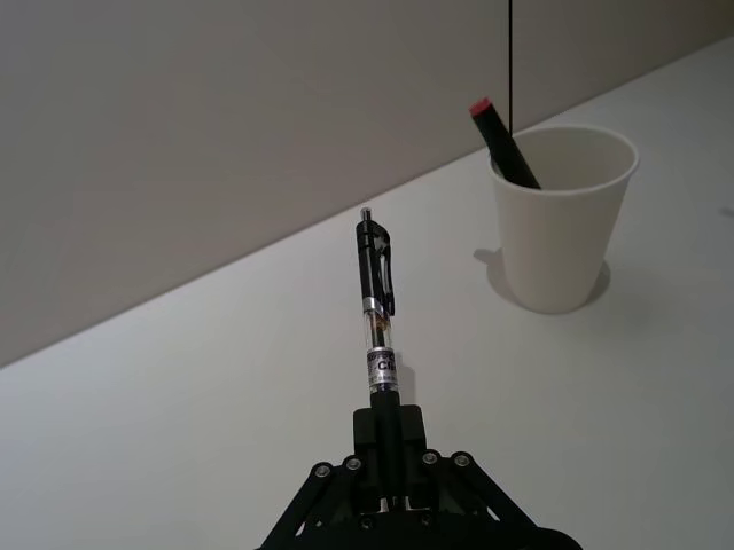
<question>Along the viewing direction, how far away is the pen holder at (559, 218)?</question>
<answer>Approximately 0.271m.</answer>
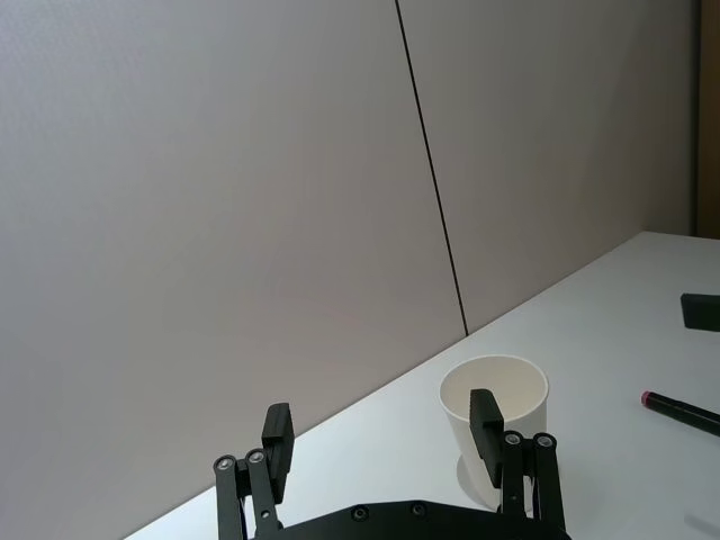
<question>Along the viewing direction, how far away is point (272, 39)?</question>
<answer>Approximately 0.427m.</answer>
